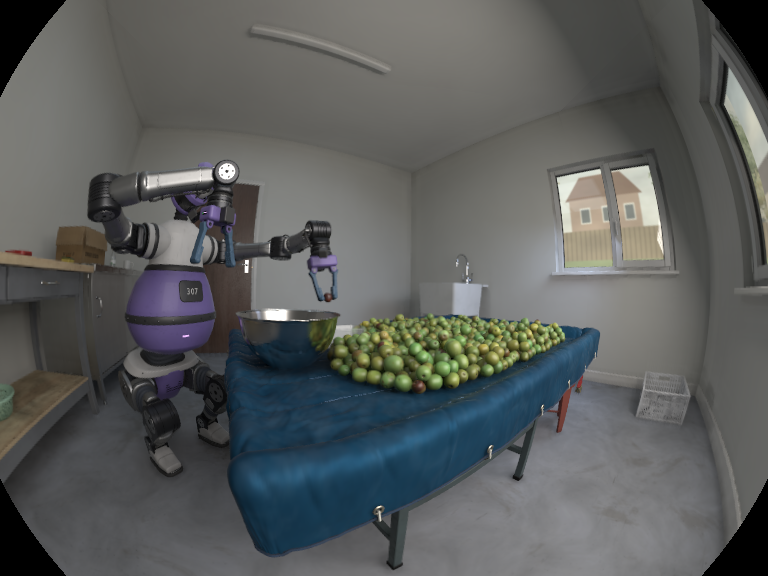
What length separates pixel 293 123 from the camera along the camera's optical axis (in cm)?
247.9

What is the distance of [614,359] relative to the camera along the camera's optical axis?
153.7 cm

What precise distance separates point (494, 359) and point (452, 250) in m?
2.883

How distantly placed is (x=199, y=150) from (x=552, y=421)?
4.201 m

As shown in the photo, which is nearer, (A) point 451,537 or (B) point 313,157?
(A) point 451,537

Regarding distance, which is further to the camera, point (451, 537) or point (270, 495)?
point (451, 537)

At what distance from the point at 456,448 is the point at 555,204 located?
2.685 metres

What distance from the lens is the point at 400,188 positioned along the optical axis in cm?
385.0

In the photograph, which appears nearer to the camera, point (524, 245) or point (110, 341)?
point (110, 341)

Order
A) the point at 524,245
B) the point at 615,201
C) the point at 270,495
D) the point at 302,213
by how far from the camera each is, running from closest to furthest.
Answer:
1. the point at 270,495
2. the point at 615,201
3. the point at 524,245
4. the point at 302,213

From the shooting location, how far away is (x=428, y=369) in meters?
0.444

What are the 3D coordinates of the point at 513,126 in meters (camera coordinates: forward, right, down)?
(2.325, 1.501, -1.871)

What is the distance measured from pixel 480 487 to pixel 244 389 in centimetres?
97.0

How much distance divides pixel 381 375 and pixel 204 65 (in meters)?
2.739

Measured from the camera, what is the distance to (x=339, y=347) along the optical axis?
0.571 meters

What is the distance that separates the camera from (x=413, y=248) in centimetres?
391.7

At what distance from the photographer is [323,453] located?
20.0 centimetres

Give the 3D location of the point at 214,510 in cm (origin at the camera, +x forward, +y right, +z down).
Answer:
(52.0, -59.3, 77.9)

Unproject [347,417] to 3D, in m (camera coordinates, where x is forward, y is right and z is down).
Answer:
(0.344, -0.054, 0.190)

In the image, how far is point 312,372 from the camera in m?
0.540

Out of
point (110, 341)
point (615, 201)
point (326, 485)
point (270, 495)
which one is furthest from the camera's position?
point (615, 201)

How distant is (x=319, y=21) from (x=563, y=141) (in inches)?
96.23

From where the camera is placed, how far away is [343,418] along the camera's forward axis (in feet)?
1.118
